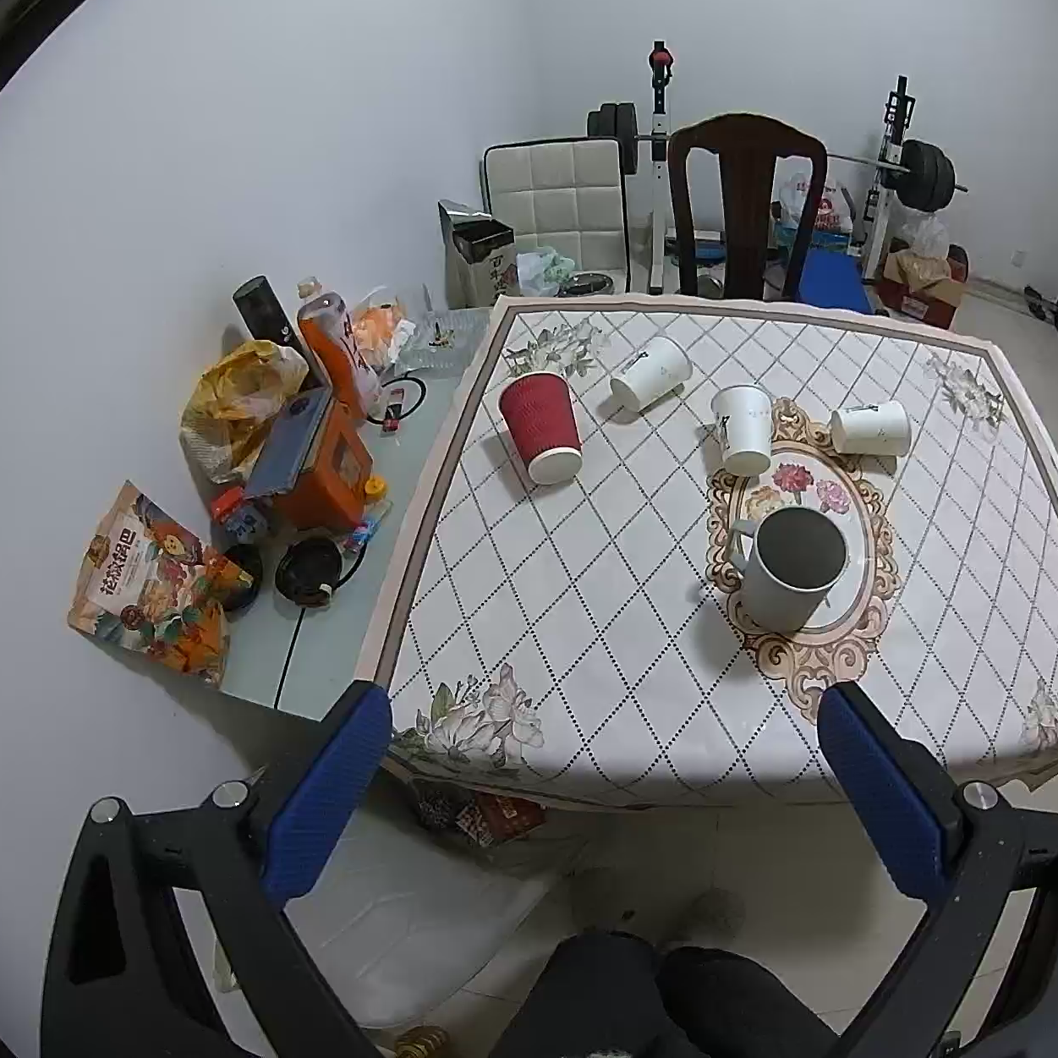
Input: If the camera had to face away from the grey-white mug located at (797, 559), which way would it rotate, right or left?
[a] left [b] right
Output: a
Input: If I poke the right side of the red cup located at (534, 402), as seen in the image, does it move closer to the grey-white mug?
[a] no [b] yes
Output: a
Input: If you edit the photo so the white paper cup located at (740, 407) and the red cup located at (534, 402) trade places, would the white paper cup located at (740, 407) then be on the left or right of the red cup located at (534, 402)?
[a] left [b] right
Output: a
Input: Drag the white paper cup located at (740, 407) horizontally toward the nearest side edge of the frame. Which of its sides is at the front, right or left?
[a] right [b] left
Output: a
